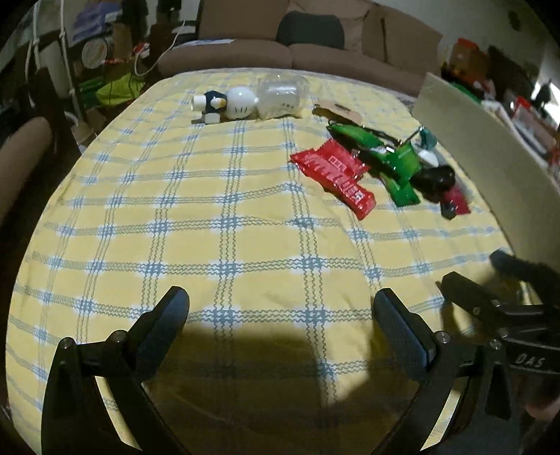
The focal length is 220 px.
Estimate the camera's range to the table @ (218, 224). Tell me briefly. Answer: 13.5cm.
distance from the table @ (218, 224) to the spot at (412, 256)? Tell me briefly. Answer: 13.6cm or so.
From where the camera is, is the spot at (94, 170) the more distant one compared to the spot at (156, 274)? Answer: Yes
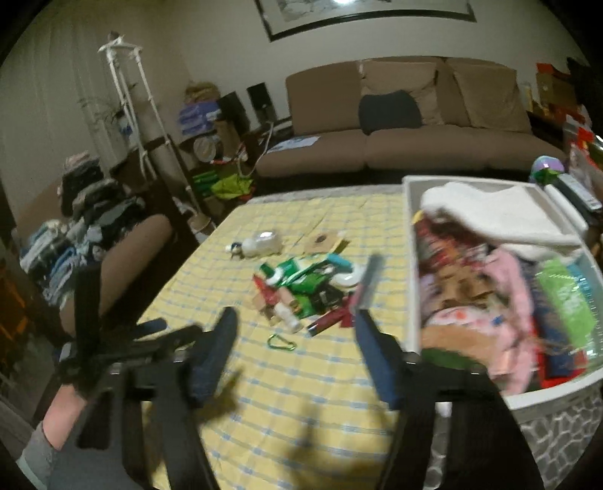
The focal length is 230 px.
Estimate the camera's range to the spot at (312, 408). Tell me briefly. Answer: 22.3cm.
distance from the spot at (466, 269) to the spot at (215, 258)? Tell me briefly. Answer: 49.6cm or so.
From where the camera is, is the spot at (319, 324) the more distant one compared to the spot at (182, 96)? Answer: No
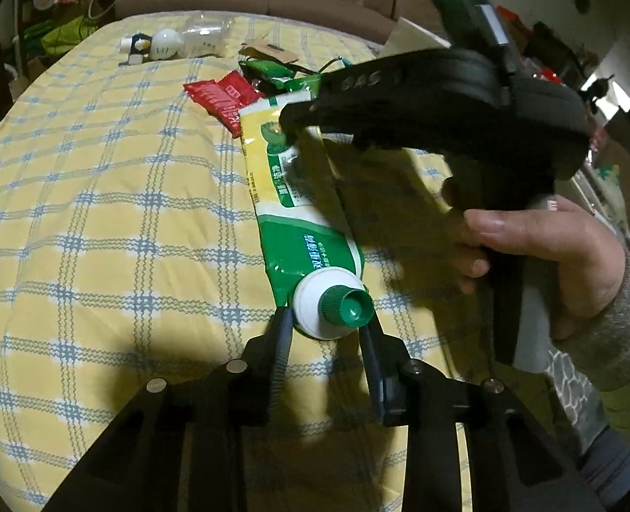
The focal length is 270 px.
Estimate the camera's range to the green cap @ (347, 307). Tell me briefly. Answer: 10.4cm.
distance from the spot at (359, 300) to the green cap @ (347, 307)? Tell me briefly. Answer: 0.5cm or so.
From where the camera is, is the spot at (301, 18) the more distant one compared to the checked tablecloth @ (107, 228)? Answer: Yes
